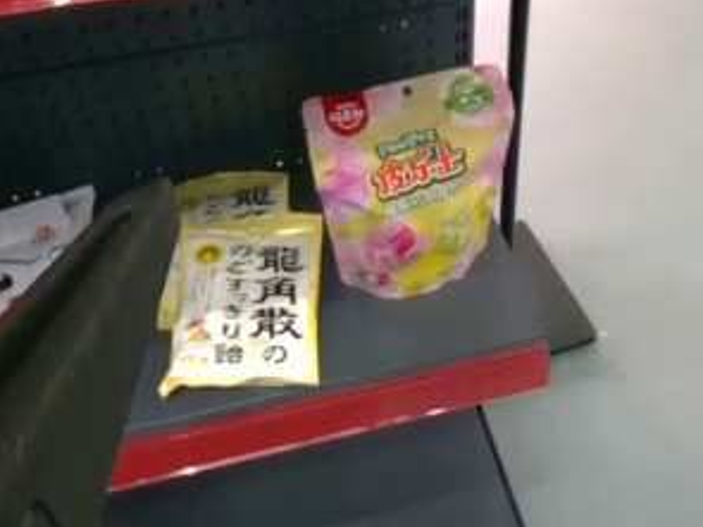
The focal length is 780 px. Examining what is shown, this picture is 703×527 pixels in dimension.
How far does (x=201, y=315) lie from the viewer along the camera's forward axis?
70.7 cm

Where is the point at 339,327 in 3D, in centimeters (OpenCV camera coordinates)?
(-0.8, 5.8, 71.6)

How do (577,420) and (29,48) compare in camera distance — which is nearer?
(29,48)

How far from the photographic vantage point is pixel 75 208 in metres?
0.816

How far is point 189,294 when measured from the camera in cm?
72.4

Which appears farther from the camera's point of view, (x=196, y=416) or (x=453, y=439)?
(x=453, y=439)

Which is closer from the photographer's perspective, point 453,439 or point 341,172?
point 341,172

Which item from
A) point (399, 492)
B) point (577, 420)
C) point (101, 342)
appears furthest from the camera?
point (577, 420)

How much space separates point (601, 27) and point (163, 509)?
159.8cm

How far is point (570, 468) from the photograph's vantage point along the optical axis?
1.241m

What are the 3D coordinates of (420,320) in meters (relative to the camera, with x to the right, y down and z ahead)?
(0.066, 0.053, 0.719)

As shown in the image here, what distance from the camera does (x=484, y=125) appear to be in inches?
25.21

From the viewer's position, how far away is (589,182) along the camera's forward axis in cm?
165.9

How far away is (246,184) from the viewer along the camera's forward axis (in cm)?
83.4

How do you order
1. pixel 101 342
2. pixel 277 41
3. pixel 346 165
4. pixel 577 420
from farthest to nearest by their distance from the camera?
pixel 577 420 → pixel 277 41 → pixel 346 165 → pixel 101 342

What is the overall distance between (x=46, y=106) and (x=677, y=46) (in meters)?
1.665

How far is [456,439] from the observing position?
1093 millimetres

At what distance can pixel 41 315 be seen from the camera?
0.321ft

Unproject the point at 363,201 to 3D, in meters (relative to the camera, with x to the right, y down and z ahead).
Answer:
(0.013, -0.052, 0.661)

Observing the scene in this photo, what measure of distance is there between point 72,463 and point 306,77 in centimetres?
74.6

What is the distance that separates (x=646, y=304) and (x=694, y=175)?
389 millimetres

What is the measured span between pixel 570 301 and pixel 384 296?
798mm

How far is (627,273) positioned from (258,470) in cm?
82.9
